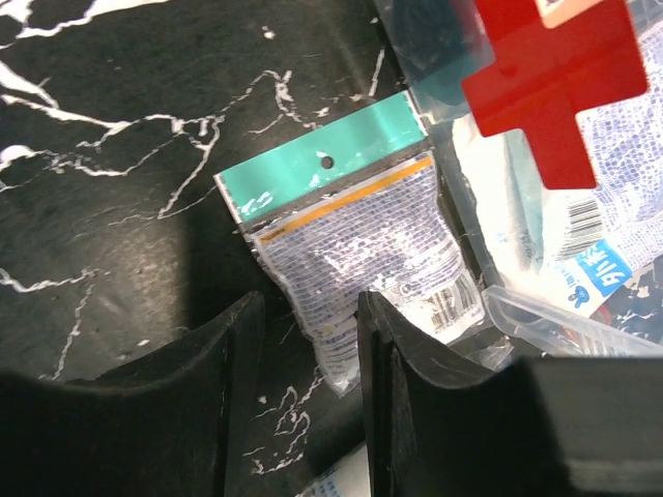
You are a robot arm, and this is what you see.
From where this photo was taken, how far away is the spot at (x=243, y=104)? Approx. 143 millimetres.
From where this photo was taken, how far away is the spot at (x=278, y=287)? Approx. 156 millimetres.
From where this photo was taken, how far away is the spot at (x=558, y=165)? Approx. 104 millimetres.
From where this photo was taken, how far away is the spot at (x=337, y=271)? Approx. 149 millimetres.
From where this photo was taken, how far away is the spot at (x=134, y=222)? Approx. 140 millimetres.
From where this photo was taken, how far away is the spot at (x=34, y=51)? Approx. 126 millimetres.
